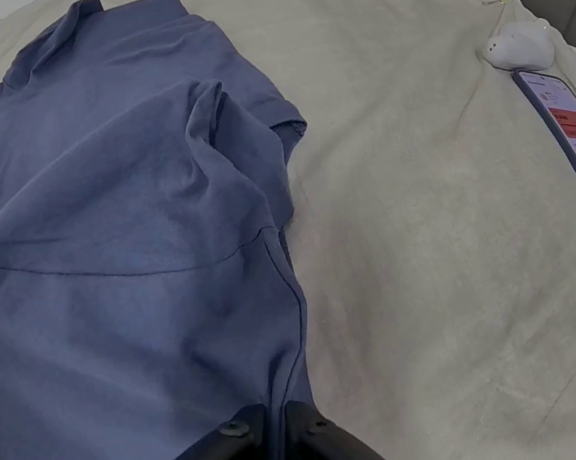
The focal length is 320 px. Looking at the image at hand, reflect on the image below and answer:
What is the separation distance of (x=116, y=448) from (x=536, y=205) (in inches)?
10.57

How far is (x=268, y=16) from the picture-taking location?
0.897ft

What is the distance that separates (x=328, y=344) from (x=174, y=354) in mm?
66

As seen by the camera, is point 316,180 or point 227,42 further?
point 227,42

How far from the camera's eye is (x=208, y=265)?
0.133 m

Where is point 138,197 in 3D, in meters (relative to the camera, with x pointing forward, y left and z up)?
(0.145, 0.072, 0.017)

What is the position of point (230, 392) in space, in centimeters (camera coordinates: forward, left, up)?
(11.3, 2.2, -6.3)

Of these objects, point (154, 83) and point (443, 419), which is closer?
point (443, 419)

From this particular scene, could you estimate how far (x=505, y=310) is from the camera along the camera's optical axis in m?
0.140

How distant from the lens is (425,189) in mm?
173

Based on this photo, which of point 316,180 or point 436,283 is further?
point 316,180

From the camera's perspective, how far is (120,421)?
0.107 metres

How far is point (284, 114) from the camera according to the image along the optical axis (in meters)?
0.185

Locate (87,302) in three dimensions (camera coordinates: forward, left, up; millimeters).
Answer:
(130, 94, -32)

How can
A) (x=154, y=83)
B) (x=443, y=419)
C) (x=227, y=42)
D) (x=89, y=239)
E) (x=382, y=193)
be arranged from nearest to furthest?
(x=443, y=419) → (x=89, y=239) → (x=382, y=193) → (x=154, y=83) → (x=227, y=42)

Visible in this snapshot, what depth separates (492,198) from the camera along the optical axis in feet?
0.563

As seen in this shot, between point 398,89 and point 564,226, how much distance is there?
149 millimetres

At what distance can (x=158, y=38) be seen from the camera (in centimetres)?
24.2

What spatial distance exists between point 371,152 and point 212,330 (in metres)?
0.132

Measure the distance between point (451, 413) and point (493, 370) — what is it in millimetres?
31

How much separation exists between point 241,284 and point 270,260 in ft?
0.054

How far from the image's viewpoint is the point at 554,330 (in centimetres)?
13.3

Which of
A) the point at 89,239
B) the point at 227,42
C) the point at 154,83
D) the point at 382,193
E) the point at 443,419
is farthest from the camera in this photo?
the point at 227,42
